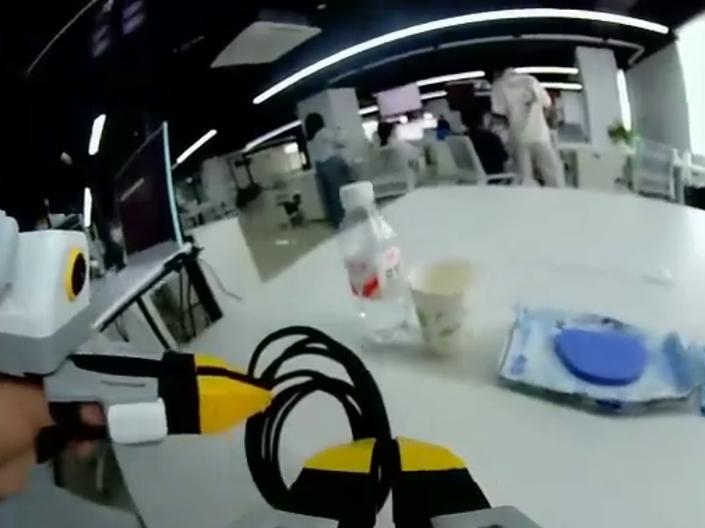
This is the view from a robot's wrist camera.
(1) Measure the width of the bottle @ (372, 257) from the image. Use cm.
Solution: 5.5
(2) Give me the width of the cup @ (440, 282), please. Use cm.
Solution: 4.9
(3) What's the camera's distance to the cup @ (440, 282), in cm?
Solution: 27.5
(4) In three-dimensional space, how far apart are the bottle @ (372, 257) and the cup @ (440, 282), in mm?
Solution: 70
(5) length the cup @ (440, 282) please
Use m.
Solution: 0.098
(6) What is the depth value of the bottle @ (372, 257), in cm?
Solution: 28.3
